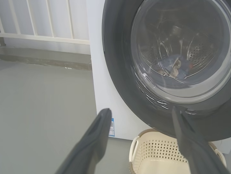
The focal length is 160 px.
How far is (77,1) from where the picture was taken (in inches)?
55.61

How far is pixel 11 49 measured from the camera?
6.271ft

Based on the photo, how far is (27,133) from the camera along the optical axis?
83.5 cm

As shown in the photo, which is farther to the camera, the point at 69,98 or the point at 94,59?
the point at 69,98

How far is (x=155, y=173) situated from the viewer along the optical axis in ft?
1.902

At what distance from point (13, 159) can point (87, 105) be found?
0.452 m

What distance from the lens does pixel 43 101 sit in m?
1.104

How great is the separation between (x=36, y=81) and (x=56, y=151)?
0.829 m

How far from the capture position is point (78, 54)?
173.0 cm

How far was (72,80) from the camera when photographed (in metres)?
1.377

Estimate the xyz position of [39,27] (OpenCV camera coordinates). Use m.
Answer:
(-0.699, -0.557, 1.650)

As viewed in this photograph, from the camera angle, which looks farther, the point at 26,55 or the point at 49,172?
the point at 26,55

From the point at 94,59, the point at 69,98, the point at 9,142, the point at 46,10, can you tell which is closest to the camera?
the point at 94,59

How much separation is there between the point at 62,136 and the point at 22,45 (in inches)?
57.47

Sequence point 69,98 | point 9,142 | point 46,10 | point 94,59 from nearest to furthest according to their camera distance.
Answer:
1. point 94,59
2. point 9,142
3. point 69,98
4. point 46,10

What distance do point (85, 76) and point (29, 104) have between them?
0.502 meters

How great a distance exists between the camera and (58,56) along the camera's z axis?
5.625 feet

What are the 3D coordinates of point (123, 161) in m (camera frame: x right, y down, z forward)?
(0.035, 0.309, 0.639)

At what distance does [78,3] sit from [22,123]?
1.041 meters

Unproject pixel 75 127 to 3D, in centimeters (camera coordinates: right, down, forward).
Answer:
(-20.2, 21.2, 85.4)

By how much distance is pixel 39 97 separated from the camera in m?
1.152

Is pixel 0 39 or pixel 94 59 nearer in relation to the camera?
pixel 94 59

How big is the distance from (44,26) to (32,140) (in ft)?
3.930
